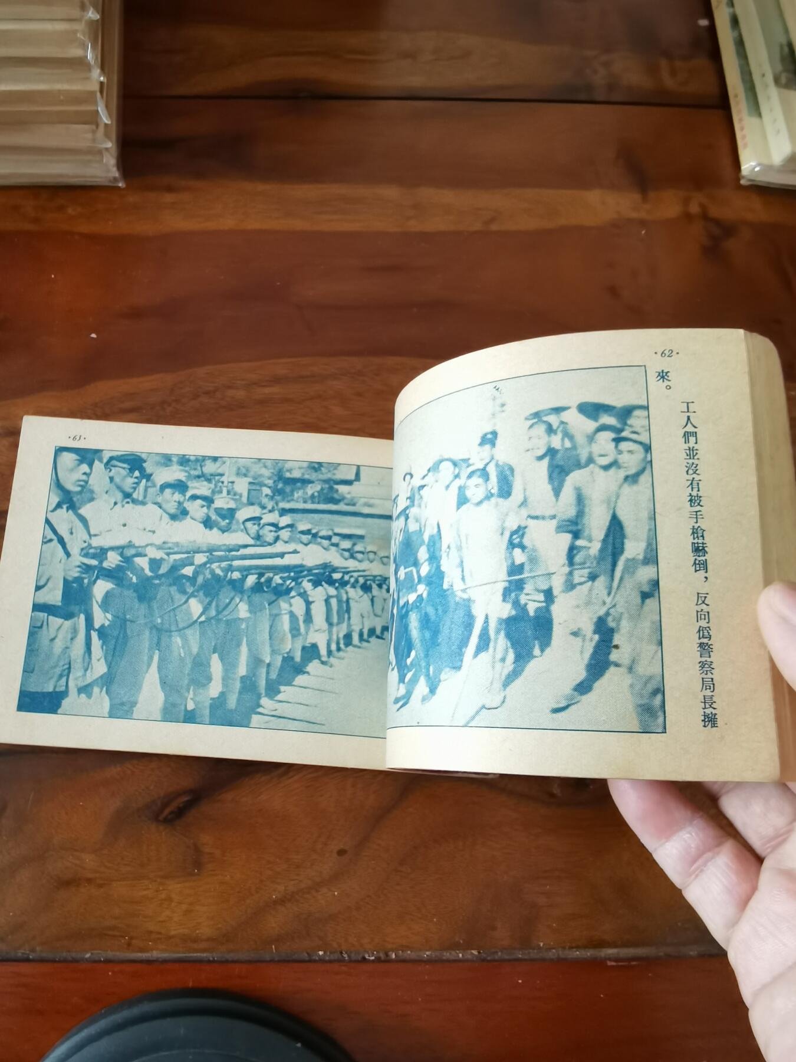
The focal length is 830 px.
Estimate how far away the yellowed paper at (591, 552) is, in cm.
20.2
